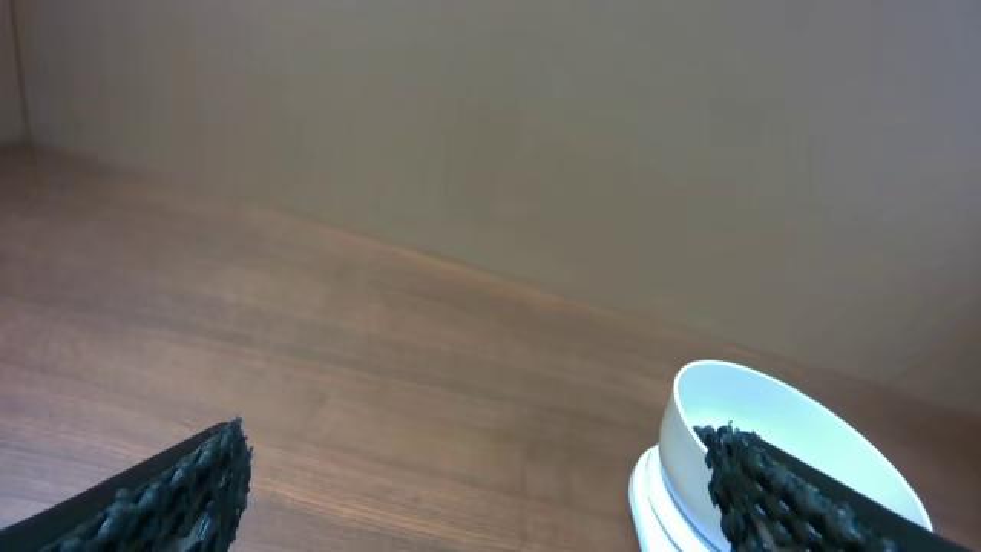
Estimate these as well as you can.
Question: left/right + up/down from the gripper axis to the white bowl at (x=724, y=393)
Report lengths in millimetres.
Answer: 189 mm to the right and 190 mm down

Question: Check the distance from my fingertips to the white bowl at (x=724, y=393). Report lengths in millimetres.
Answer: 367 mm

